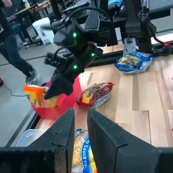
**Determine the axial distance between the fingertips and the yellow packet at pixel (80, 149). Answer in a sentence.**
To be level with the yellow packet at pixel (80, 149), the gripper must still advance 19.7 centimetres.

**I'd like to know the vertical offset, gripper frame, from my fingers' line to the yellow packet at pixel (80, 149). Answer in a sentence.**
In the eye-in-hand camera, the up/down gap between the gripper's aim and the yellow packet at pixel (80, 149) is 20.4 centimetres down.

